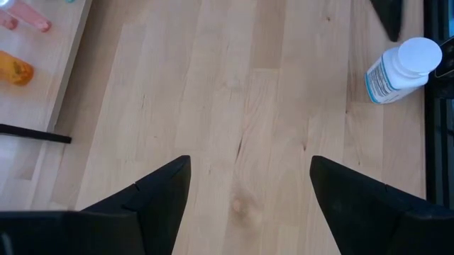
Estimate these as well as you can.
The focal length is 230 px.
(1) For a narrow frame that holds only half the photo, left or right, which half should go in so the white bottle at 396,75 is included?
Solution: right
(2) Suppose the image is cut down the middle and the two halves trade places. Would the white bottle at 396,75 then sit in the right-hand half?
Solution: no
